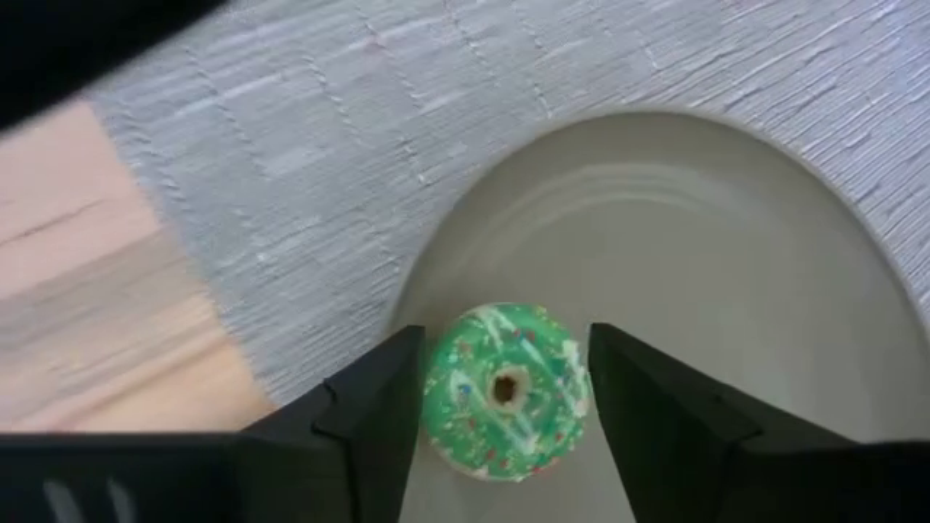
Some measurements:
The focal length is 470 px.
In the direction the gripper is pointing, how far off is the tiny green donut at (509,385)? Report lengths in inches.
Approximately 0.6 inches.

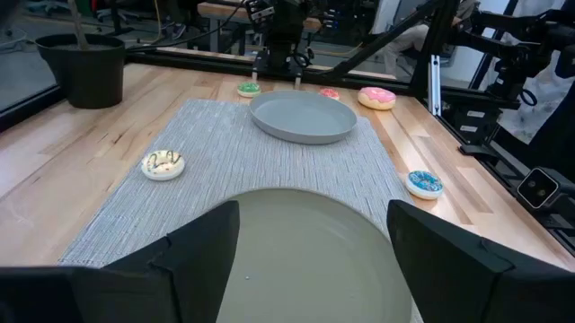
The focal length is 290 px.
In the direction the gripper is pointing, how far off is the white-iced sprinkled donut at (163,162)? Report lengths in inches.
Approximately 9.2 inches.

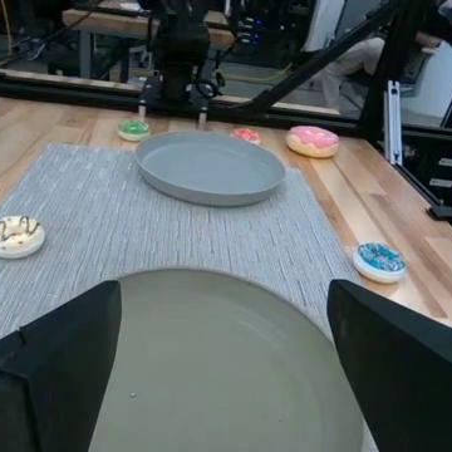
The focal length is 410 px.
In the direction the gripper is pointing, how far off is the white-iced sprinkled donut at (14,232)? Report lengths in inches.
Approximately 9.3 inches.

